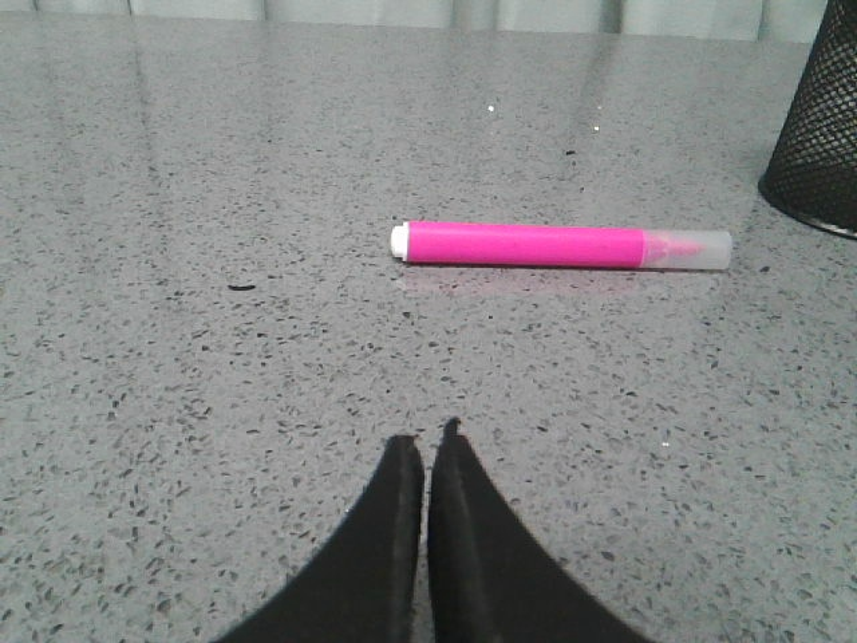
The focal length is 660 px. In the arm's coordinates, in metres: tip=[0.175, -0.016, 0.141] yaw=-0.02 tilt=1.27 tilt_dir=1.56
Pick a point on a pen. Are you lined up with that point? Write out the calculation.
Pen: pixel (563, 247)
Going straight down, the gripper lands at: (425, 609)
Offset right in the image ≈ 0.051 m
Offset up in the image ≈ 0.139 m
Image right, in the arm's axes = (cos(yaw), sin(yaw)) = (cos(-0.02), sin(-0.02)) = (1.000, -0.020)
Image up, in the arm's axes = (-sin(yaw), cos(yaw)) = (0.020, 1.000)
Move = offset right × image right + offset up × image up = 0.051 × (1.000, -0.020) + 0.139 × (0.020, 1.000) = (0.054, 0.138) m
Target = tip + move = (0.175, -0.016) + (0.054, 0.138) = (0.229, 0.122) m
Distance to move = √(0.054² + 0.138²) = 0.148 m
Lined up (within 0.02 m)? 0.148 ≥ 0.02, so no
